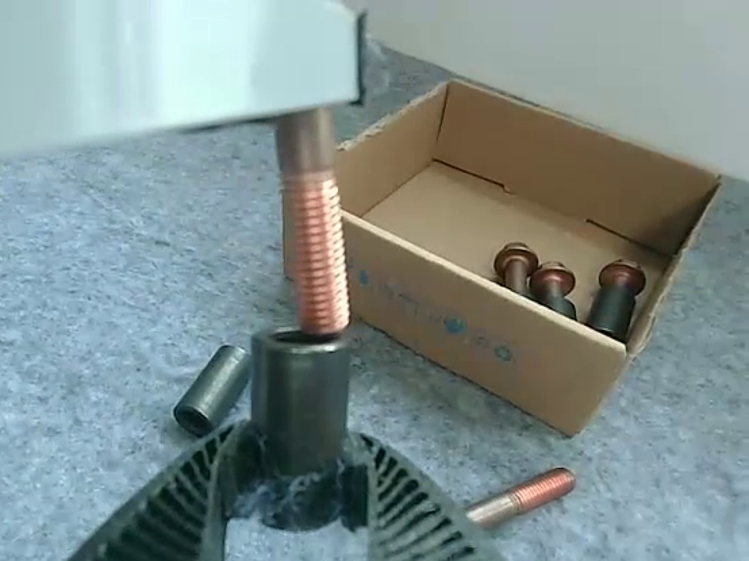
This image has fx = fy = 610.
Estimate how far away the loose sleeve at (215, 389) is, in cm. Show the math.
Real size ≈ 1.8 cm
Edge pixels: (198, 377), (235, 404)
Size in the image = sqrt((235 - 198)^2 + (404 - 377)^2) = 46 px
Depth = focal length * real size / size in the image = 610 * 1.8 / 46 = 23.9 cm
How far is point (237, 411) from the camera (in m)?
0.244
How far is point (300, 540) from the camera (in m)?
0.208
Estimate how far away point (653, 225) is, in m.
0.323
